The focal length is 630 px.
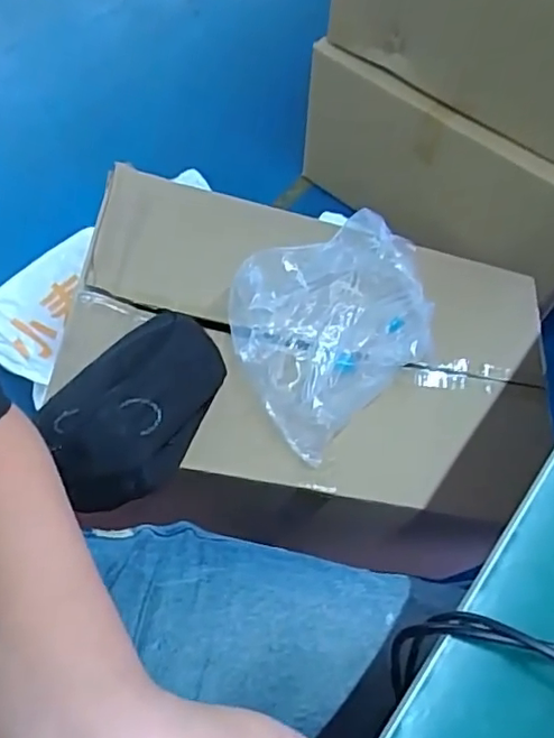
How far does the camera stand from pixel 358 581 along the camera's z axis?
502 millimetres

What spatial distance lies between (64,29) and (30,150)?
1.555ft

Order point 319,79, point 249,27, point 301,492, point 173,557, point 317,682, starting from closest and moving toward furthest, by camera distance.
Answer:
point 317,682, point 173,557, point 301,492, point 319,79, point 249,27

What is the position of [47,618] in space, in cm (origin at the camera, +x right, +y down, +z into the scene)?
(-10.3, 11.2, 28.5)

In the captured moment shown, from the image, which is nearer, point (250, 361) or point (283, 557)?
point (283, 557)

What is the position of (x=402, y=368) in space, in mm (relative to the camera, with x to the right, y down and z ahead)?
(164, 0, 826)

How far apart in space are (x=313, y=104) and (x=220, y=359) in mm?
1063

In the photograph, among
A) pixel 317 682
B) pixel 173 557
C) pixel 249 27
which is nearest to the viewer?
pixel 317 682

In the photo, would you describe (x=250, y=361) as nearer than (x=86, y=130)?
Yes

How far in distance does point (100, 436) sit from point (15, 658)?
386mm

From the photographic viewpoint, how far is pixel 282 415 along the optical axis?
0.742 m

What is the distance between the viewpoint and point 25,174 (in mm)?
1563

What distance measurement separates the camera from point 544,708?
0.323 m

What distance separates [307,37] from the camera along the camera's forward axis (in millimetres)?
1792

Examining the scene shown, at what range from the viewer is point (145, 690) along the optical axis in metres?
0.261

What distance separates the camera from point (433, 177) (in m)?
1.501

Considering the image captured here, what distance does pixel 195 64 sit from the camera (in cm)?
171.7

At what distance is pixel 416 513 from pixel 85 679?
545mm

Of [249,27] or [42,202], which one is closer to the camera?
[42,202]

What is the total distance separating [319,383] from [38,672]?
49.9 centimetres

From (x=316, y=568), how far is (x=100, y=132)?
138.3cm

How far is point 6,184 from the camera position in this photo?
5.165 feet

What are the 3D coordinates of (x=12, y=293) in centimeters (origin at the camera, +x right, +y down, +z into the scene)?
(-45.0, -12.8, 109.3)
